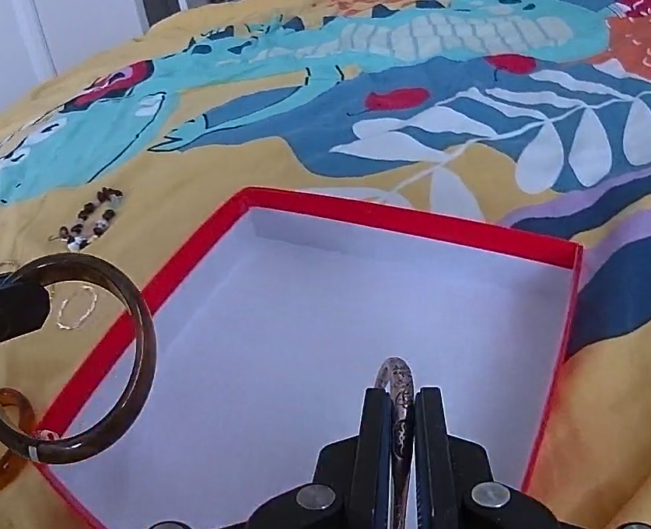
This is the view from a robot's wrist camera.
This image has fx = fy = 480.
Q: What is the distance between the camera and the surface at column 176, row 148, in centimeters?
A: 46.6
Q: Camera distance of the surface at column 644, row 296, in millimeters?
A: 204
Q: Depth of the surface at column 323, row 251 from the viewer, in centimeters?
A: 29.4
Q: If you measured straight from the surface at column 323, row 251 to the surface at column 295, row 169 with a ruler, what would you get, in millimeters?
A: 106
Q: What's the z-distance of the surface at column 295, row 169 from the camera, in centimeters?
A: 37.3
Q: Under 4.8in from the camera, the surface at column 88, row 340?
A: No
